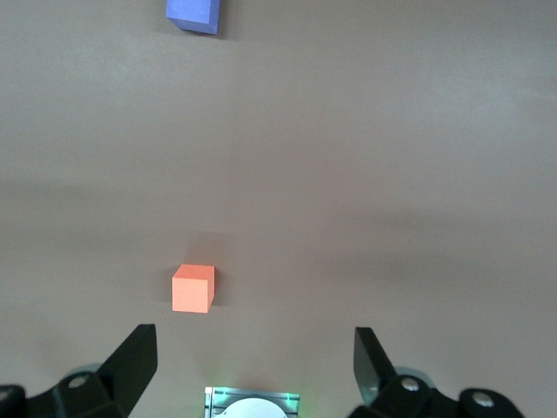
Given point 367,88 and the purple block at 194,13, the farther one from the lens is point 367,88.
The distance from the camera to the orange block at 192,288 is 567 millimetres.
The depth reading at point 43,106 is 546 millimetres.
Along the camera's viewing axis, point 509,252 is 615 millimetres out.
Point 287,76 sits 536 millimetres from the camera.
